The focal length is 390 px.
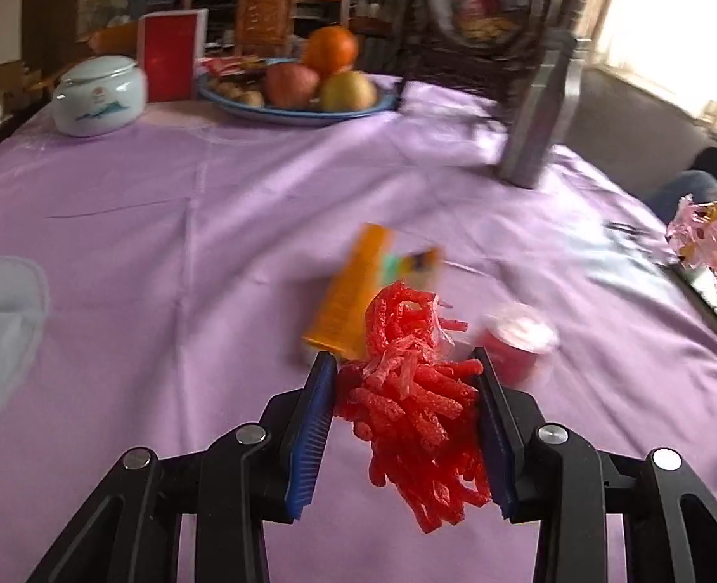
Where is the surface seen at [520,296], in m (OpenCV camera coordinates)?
(0.124, 0.005, 0.283)

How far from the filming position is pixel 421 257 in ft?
0.907

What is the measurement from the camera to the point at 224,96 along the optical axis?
46.9 cm

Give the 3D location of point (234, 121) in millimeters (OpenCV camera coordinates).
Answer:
(-164, -213, 450)

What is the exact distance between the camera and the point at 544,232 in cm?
36.4

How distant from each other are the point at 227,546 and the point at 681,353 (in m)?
0.360

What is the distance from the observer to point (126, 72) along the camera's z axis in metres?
0.365

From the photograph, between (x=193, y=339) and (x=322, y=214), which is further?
(x=322, y=214)

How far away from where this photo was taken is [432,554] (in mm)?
142

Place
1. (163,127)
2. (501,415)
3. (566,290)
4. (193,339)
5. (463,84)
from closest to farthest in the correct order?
1. (501,415)
2. (193,339)
3. (566,290)
4. (163,127)
5. (463,84)

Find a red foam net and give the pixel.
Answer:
(418, 413)

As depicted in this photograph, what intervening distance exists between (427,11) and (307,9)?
3.739m

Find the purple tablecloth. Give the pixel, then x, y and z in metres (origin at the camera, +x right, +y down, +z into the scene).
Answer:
(161, 250), at (-0.143, -0.027, 0.257)

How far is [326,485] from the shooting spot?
162 millimetres

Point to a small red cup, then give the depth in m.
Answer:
[515, 346], 0.204 m

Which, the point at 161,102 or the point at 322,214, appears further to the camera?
the point at 161,102

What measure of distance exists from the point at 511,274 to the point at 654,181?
116.7 cm

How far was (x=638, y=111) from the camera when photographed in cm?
99.0

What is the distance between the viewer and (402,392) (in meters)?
0.106

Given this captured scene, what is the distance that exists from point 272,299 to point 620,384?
0.245 m

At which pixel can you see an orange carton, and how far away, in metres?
(355, 295), 0.231 metres
